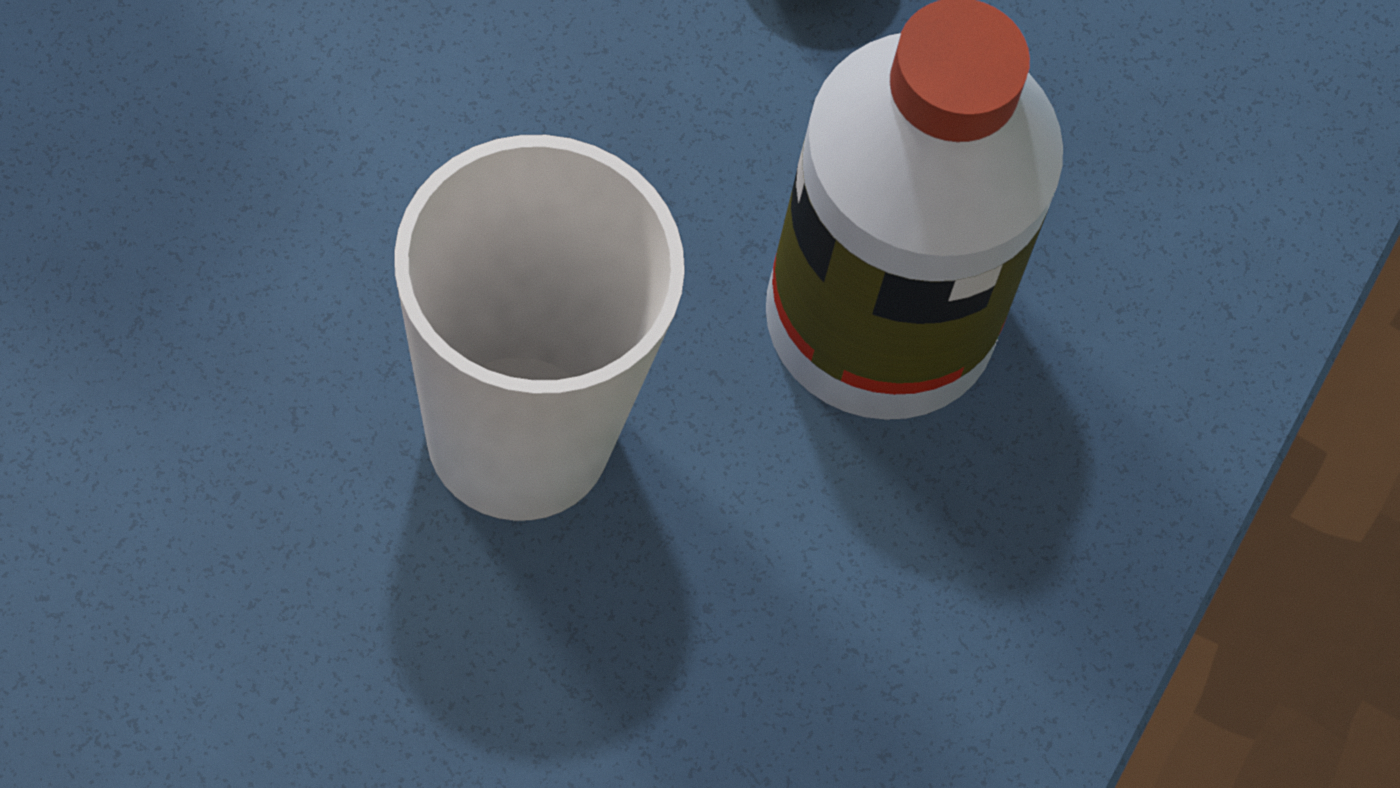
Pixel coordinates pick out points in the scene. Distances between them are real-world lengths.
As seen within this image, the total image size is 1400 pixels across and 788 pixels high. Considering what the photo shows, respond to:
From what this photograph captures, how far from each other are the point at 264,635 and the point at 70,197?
0.13m

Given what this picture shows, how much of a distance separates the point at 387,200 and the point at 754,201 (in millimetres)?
95

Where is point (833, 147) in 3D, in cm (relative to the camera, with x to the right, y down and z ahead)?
(3.1, -5.7, 84.2)

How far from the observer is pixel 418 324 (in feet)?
2.67

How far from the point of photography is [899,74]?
81.6 centimetres

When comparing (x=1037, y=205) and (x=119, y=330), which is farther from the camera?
(x=119, y=330)

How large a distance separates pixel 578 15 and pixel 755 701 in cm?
19.6

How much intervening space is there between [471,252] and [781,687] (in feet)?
0.43

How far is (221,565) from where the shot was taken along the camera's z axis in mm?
888

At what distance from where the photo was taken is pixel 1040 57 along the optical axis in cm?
97.1

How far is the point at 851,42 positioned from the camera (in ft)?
3.17

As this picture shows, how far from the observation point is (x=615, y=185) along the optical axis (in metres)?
0.84

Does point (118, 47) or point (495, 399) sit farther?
point (118, 47)

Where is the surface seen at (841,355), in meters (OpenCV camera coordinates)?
(0.035, -0.009, 0.896)

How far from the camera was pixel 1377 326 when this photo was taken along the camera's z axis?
1.96 meters

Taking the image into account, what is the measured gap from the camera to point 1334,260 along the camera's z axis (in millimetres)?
953

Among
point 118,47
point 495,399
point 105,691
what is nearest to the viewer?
point 495,399

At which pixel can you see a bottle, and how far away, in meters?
[913, 213], 0.835 meters
